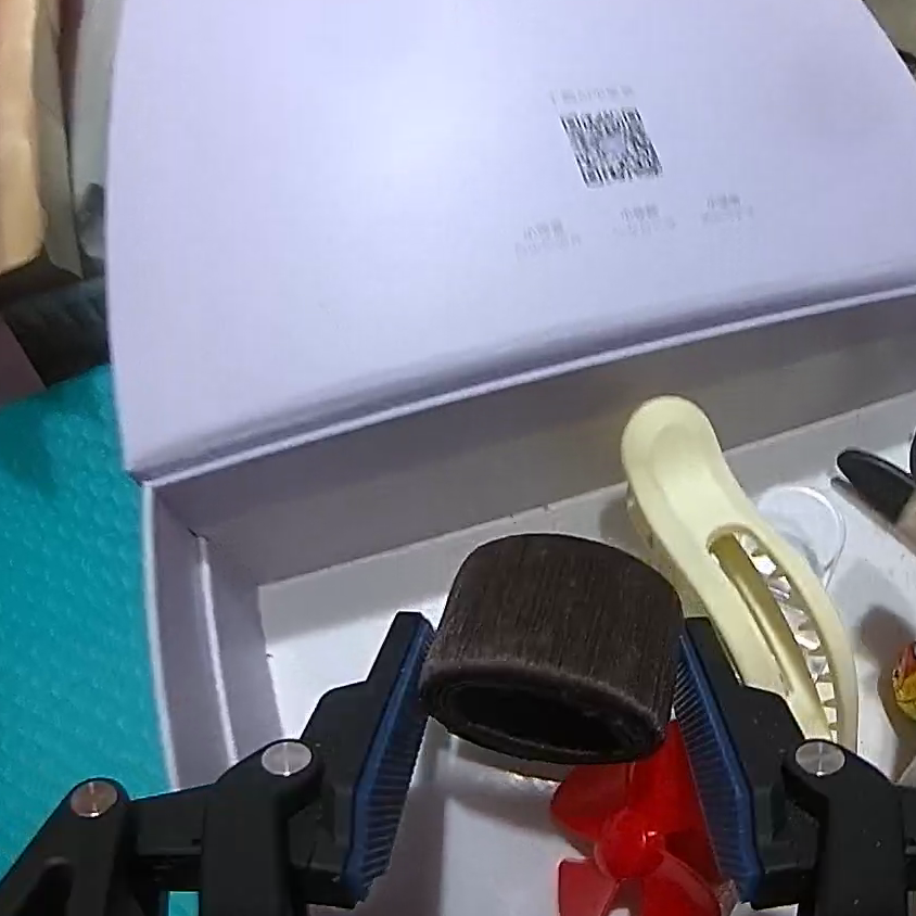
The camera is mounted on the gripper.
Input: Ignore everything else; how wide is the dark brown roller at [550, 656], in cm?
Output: ~3.7 cm
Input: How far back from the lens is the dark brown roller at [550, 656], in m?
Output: ~0.089 m
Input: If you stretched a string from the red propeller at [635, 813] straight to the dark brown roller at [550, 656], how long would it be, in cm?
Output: ~4.7 cm
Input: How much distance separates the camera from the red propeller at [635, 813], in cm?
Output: ~11.1 cm
